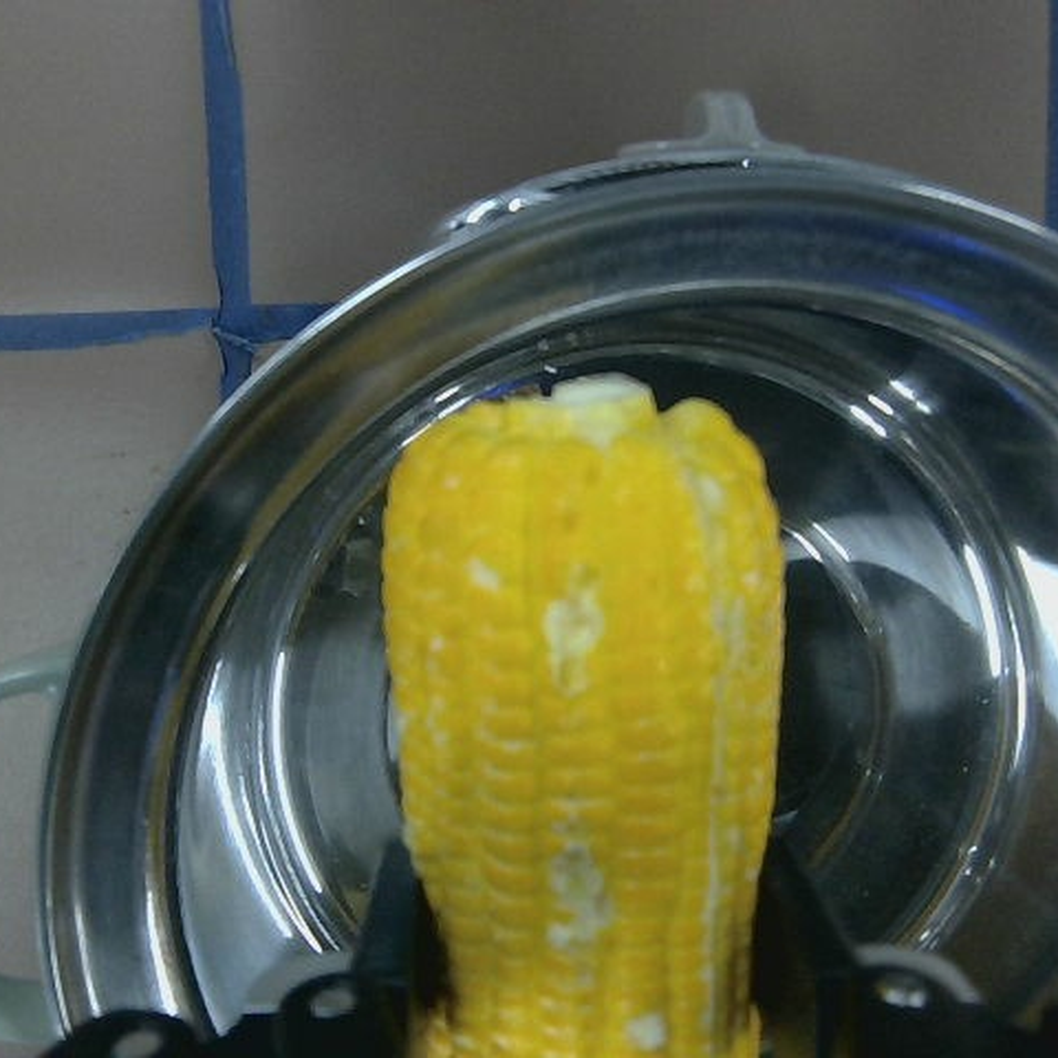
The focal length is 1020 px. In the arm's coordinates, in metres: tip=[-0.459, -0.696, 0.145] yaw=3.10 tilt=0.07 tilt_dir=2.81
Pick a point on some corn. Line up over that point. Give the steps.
Corn: at (587, 730)
Going straight down, the gripper lands at: (583, 898)
Error right in the image ≈ -0.004 m
Error up in the image ≈ 0.037 m
Image right, in the arm's axes = (cos(yaw), sin(yaw)) = (cos(3.10), sin(3.10)) = (-0.999, 0.042)
Image up, in the arm's axes = (-sin(yaw), cos(yaw)) = (-0.042, -0.999)
Move = error right * image right + error up * image up = -0.004 * (-0.999, 0.042) + 0.037 * (-0.042, -0.999) = (0.002, -0.037) m
Goal = tip + move = (-0.459, -0.696) + (0.002, -0.037) = (-0.457, -0.733) m
Distance to move = sqrt(0.002^2 + (-0.037)^2) = 0.037 m
Lined up already (within 0.02 m)? 0.037 >= 0.02, so no
